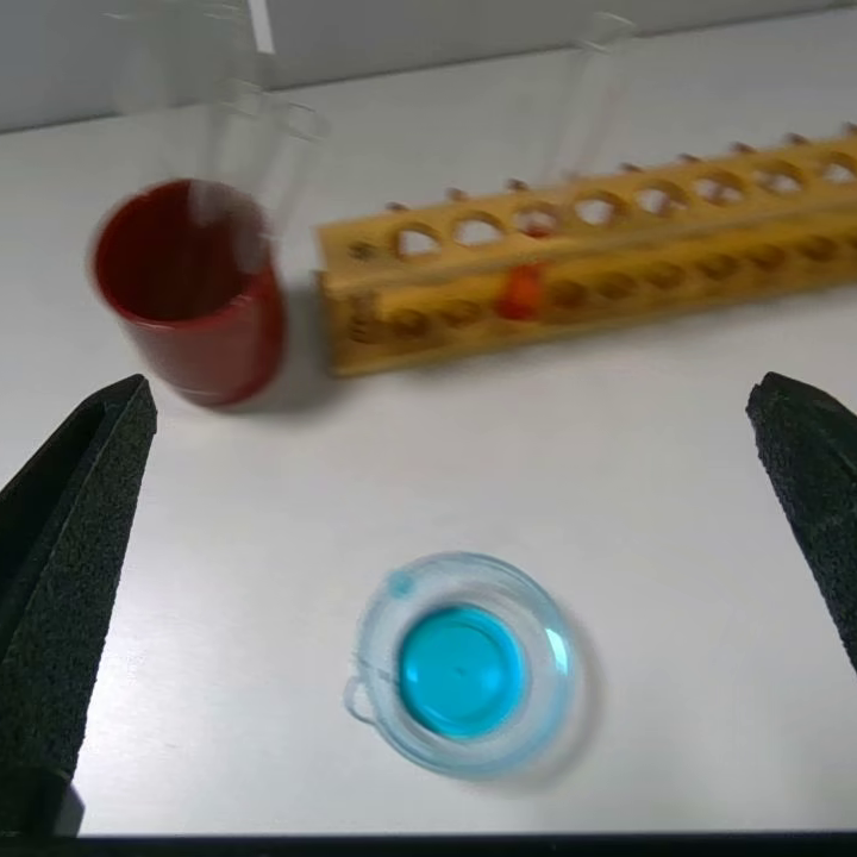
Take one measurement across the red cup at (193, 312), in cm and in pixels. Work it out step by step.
Physical span ≈ 11.1 cm
Edge pixels: (164, 183), (214, 405)
Apparent span = √((214 − 164)² + (405 − 183)²) = 228 px
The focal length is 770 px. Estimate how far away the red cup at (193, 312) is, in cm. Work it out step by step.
Distance = focal length × physical span ÷ apparent span = 770 × 11.1 ÷ 228 = 37.5 cm
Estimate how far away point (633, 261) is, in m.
0.432
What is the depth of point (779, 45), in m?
0.537
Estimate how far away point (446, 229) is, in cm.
35.3
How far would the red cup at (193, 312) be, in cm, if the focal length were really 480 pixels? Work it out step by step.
Distance = focal length × physical span ÷ apparent span = 480 × 11.1 ÷ 228 = 23.4 cm
